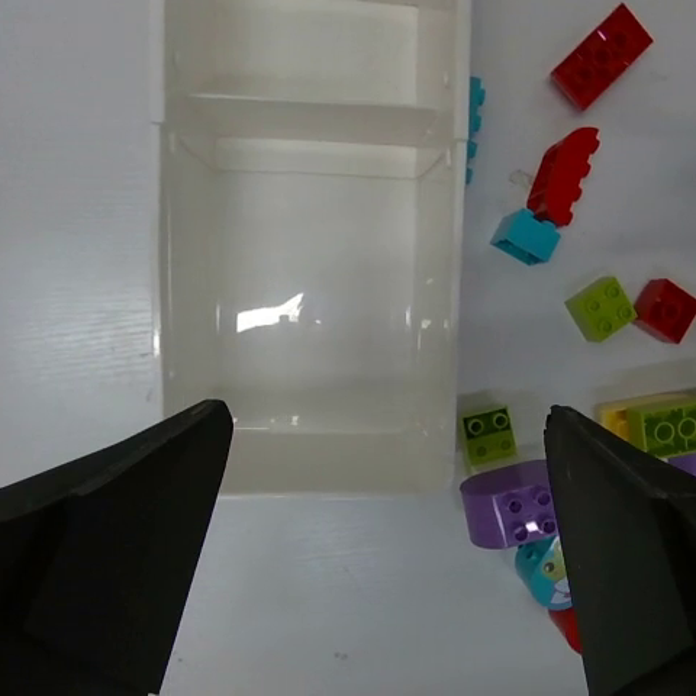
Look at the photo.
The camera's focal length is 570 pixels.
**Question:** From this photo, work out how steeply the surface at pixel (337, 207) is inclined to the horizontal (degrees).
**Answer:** 1 deg.

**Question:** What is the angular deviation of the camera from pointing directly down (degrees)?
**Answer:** 4 deg.

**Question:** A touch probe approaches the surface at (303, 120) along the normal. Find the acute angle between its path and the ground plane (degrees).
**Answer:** 1 deg.

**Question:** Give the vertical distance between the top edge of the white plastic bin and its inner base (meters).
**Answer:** 0.089 m.

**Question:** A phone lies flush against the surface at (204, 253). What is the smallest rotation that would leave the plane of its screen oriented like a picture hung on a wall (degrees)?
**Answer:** 5 deg.

